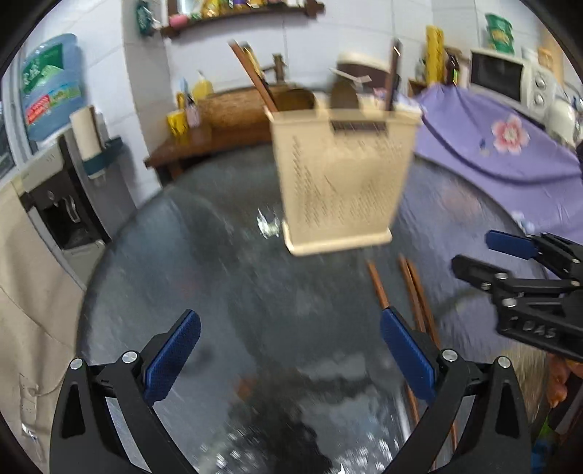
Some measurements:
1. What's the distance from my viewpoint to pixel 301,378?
Estimated at 0.162 m.
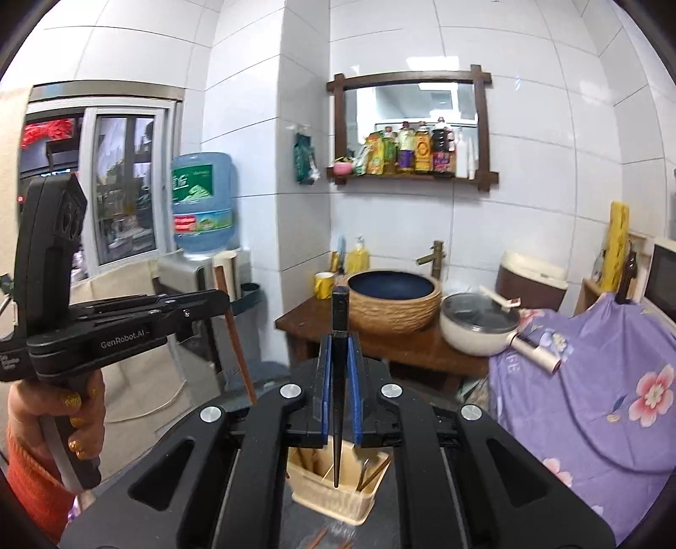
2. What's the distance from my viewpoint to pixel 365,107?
Estimated at 1.065 m.
